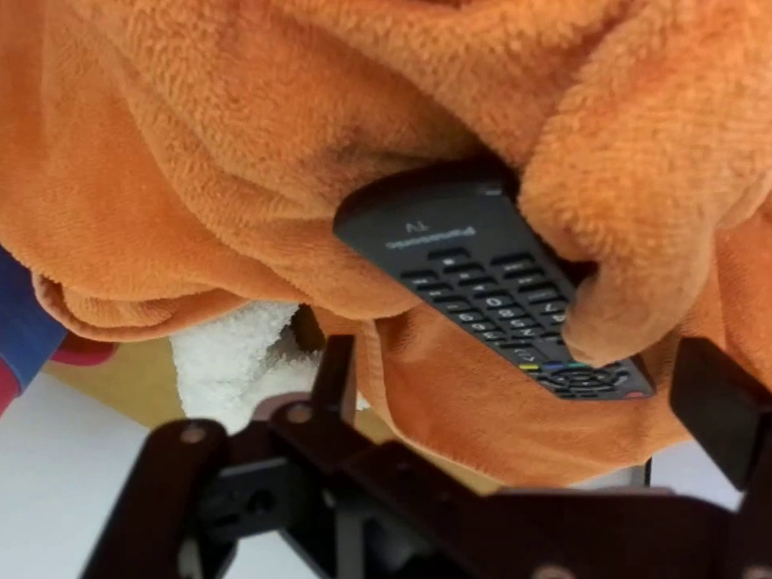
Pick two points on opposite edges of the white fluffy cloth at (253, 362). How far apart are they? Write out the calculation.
Actual span ≈ 6.5 cm
Opposite edges: (178, 393), (296, 346)
Span in pixels = √((296 − 178)² + (393 − 346)²) = 127 px
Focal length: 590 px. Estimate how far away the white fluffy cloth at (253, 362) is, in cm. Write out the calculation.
Distance from the camera = focal length × actual span / span in pixels = 590 × 6.5 / 127 = 30.2 cm
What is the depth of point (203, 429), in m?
0.109
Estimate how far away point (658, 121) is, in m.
0.108
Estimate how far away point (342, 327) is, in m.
0.299
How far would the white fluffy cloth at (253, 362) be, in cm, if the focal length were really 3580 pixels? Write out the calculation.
Distance from the camera = focal length × actual span / span in pixels = 3580 × 6.5 / 127 = 183.2 cm
